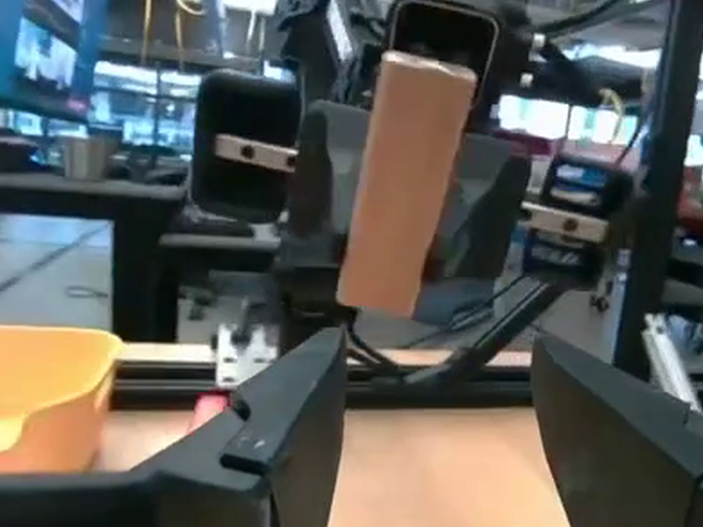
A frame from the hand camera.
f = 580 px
| point column 543, row 464 camera range | 19 inches |
| farther from camera (point column 637, row 348 vs point column 65, row 441) | point column 637, row 348 |
| point column 335, row 11/point column 489, row 270 closer to camera | point column 489, row 270 |
| range to point column 284, row 107 | 10 inches |
| line length point column 74, row 24 to point column 543, row 464 | 52 inches |
| point column 74, row 24 depth estimate | 52 inches |
| measured distance point column 637, row 348 to point column 284, row 107 | 20 inches |
